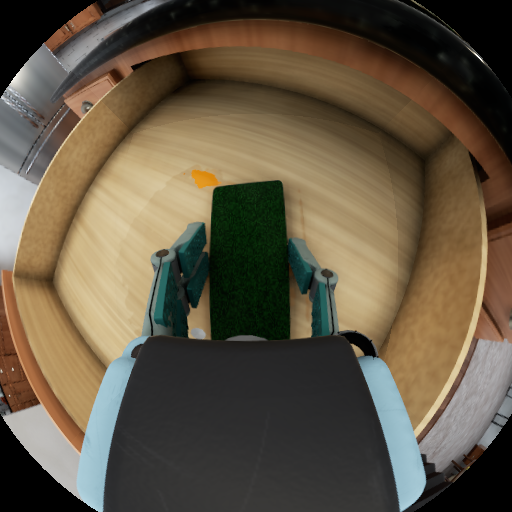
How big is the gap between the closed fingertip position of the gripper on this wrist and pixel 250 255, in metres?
0.014

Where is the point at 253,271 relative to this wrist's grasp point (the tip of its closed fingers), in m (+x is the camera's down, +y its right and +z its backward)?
(0.011, 0.004, -0.011)

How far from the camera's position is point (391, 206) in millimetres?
155

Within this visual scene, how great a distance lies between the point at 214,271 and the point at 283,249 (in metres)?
0.060

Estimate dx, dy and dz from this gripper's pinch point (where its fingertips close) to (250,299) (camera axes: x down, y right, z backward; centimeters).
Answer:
(3.3, 0.2, -0.8)

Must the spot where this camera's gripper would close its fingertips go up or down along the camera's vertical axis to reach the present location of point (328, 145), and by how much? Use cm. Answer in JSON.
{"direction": "up", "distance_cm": 13.0}

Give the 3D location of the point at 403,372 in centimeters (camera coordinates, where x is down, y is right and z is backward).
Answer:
(9.0, 11.5, -8.6)

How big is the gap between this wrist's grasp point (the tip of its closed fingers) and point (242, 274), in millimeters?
19

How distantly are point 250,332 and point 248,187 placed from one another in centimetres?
12.5

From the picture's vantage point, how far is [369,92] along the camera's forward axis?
0.435ft

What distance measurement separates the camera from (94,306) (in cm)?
16.2

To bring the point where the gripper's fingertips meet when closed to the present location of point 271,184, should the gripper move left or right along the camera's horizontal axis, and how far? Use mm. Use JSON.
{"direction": "right", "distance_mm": 20}

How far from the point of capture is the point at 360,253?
0.493ft

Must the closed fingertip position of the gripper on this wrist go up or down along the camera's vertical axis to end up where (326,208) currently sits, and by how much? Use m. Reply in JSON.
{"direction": "up", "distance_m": 0.046}

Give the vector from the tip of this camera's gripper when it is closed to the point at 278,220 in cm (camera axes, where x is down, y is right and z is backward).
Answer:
(-3.1, 2.5, -1.5)

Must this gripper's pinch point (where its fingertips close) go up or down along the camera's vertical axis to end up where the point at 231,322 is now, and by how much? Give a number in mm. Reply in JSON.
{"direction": "down", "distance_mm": 53}

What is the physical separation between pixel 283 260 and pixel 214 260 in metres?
0.057

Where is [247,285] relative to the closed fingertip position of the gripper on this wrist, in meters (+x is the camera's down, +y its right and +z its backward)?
(0.022, 0.000, -0.010)

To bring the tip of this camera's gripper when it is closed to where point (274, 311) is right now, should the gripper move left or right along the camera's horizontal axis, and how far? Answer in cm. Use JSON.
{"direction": "right", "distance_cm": 2.1}

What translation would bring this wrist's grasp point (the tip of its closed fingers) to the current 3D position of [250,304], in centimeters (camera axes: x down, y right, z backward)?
(3.7, 0.2, -0.7)
